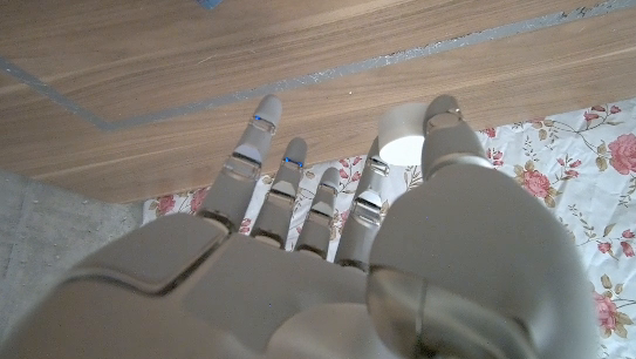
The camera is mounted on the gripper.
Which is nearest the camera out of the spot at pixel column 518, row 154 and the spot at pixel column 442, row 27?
spot at pixel column 442, row 27
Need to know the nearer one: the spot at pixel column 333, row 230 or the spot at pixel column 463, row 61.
spot at pixel column 463, row 61
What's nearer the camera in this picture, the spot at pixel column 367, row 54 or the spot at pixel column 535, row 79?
spot at pixel column 367, row 54
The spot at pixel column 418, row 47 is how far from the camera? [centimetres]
34.2
